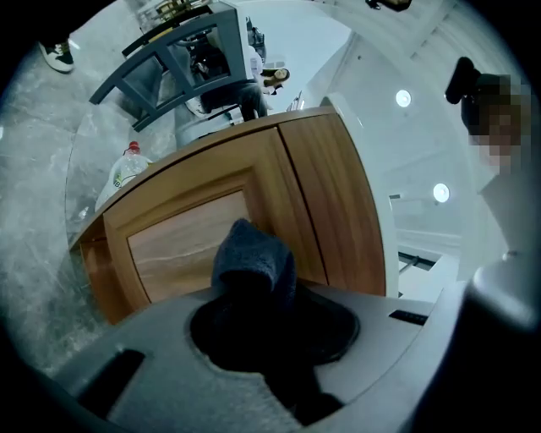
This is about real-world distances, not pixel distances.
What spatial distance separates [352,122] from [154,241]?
266 millimetres

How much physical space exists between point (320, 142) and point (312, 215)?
0.072 meters

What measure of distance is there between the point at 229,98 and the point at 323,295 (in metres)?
1.197

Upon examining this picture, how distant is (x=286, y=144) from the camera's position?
0.112 metres

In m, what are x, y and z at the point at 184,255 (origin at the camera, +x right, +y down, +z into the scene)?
(-0.093, 0.045, 0.120)

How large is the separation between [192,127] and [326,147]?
102.5 cm

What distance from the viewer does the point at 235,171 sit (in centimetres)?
11.4

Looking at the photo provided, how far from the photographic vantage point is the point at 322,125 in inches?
4.35

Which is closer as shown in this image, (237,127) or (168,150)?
(237,127)

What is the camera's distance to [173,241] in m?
0.120

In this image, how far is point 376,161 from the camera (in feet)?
0.359

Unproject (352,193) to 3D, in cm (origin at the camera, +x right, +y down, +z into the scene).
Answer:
(7.9, -2.0, 11.1)

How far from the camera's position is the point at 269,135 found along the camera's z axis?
0.113 metres

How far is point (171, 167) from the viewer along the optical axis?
0.370ft

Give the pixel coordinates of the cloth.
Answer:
(254, 261)

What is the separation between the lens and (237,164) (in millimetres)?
114

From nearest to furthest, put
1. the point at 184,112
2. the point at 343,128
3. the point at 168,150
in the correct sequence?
the point at 343,128
the point at 168,150
the point at 184,112
